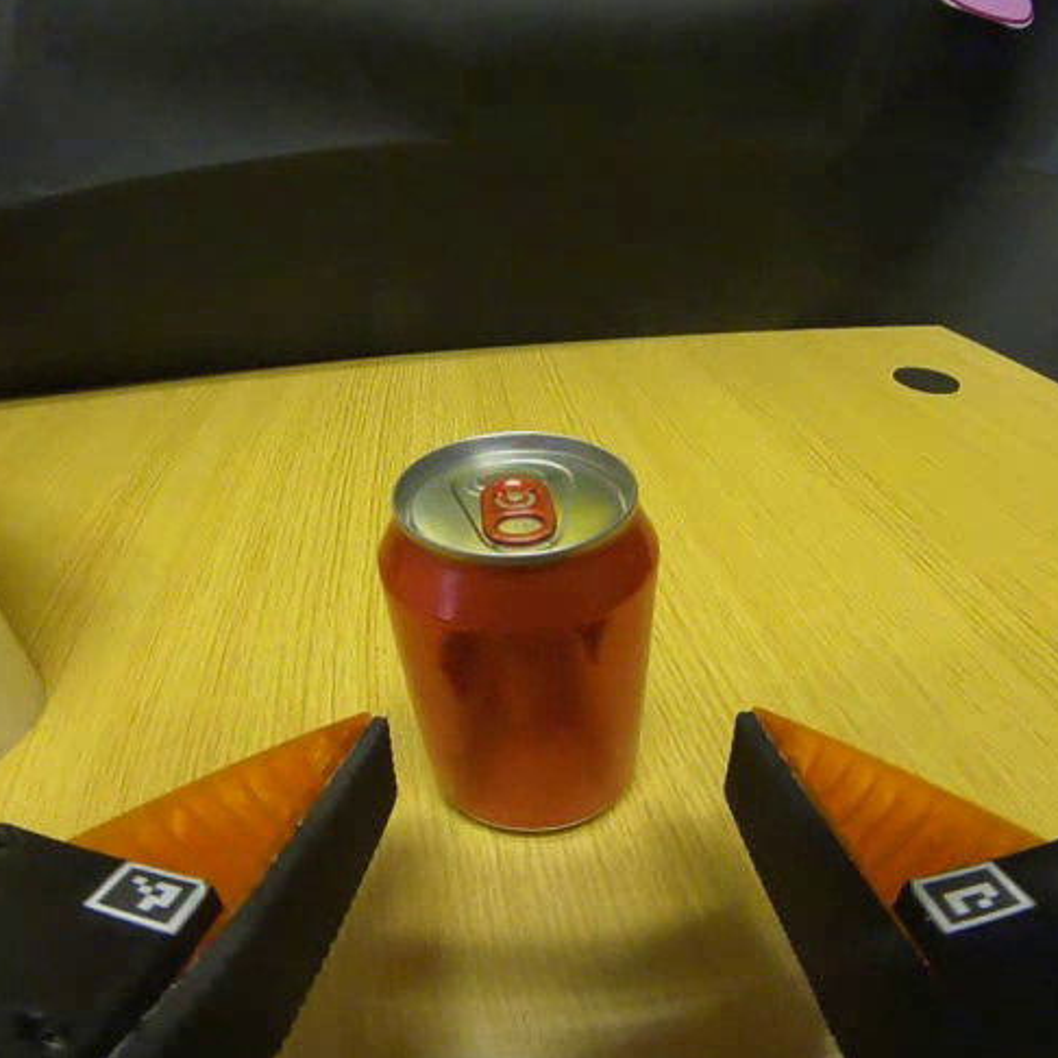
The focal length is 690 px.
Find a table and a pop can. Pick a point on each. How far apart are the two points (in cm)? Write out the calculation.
Table: at (1039, 588), depth ≈ 24.5 cm
Pop can: at (517, 634), depth ≈ 12.5 cm
Offset in the image plane ≈ 21.1 cm
Depth offset = 24.5 - 12.5 = 12.0 cm
Distance = sqrt(offset in the image plane^2 + depth offset^2) = sqrt(21.1^2 + 12.0^2) = 24.3 cm
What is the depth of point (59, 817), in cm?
14.1
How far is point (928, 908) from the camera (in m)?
0.062
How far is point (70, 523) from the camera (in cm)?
29.0
